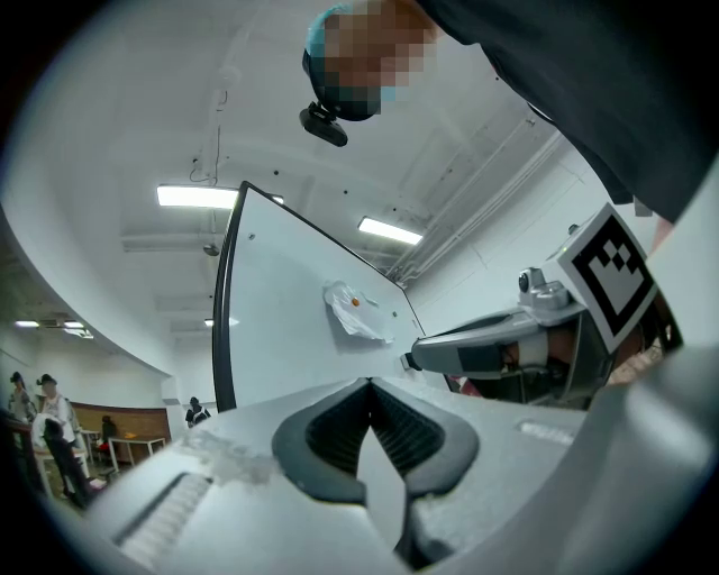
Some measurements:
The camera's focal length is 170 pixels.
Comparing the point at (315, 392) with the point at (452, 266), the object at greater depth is the point at (452, 266).
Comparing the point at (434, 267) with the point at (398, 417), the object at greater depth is the point at (434, 267).
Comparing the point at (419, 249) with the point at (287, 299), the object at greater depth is the point at (419, 249).
